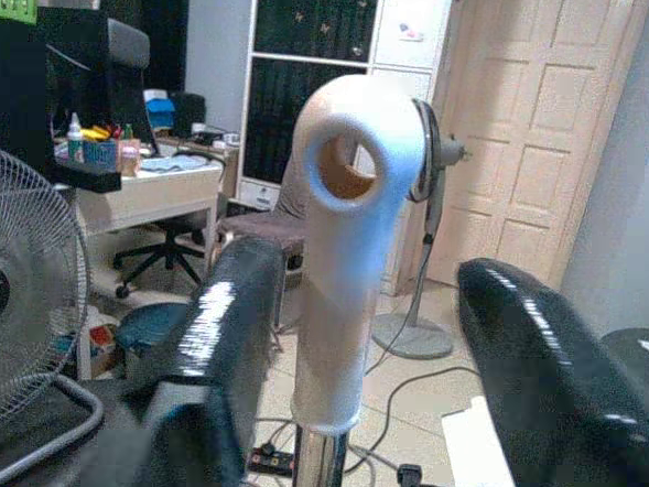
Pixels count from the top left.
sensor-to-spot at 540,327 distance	71 mm
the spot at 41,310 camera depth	795 mm
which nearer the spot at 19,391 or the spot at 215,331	the spot at 215,331
